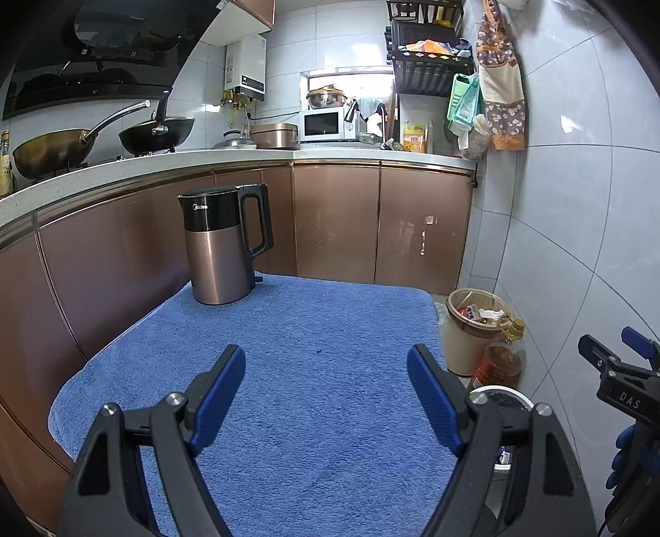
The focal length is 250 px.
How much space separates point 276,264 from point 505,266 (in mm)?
1058

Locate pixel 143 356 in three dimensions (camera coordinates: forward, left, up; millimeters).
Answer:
(340, 318, -137)

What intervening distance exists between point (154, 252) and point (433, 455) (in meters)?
0.684

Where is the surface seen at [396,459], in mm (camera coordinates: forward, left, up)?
(212, -74, -193)

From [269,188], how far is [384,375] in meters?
0.940

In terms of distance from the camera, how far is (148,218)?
19.15 inches

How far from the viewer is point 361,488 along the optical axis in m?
0.184

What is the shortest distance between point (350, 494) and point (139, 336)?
1.474 ft

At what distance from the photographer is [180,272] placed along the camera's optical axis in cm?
62.6

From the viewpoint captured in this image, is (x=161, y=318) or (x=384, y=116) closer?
(x=161, y=318)

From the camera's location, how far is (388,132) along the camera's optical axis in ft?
4.631

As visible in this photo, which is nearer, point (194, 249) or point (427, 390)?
point (427, 390)

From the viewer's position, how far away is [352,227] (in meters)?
1.262

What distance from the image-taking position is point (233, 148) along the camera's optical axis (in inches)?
48.21

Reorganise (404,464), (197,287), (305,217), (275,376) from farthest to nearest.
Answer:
(305,217) > (197,287) > (275,376) > (404,464)

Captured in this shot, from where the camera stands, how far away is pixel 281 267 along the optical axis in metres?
1.275

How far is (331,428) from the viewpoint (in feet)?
0.839

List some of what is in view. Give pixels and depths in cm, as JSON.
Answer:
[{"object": "blue towel", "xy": [288, 351], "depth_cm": 38.4}]
